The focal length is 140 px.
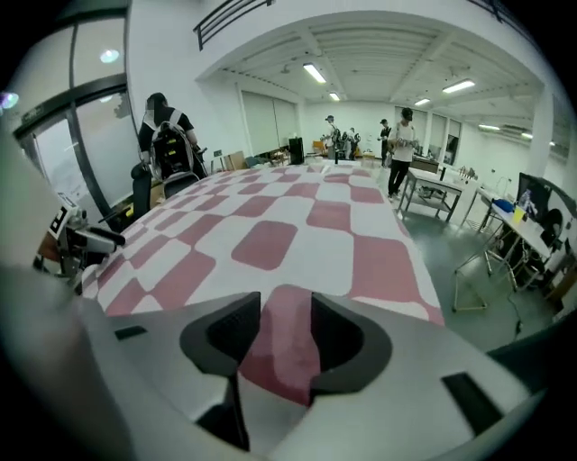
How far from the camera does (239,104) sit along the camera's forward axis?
252.3 centimetres

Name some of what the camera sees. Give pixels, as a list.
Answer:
- cloth (297, 217)

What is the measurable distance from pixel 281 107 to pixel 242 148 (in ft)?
9.15

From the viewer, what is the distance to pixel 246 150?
3146 mm

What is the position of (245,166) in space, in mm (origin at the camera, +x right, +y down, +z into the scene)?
(-1028, -1522, 3148)

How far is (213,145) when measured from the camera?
7.747ft

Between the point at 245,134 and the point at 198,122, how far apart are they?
4.194 ft

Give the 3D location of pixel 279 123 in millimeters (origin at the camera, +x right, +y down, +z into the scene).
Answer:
(-255, -3742, 4224)

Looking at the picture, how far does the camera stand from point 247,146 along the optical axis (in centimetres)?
313.0

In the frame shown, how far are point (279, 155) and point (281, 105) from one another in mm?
2124

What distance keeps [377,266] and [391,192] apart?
118.03 inches

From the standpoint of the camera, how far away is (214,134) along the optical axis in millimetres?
2292

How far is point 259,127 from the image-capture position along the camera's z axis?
3.48 m

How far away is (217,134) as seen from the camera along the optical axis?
93.02 inches

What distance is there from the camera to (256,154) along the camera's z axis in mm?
3695

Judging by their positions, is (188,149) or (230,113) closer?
(188,149)
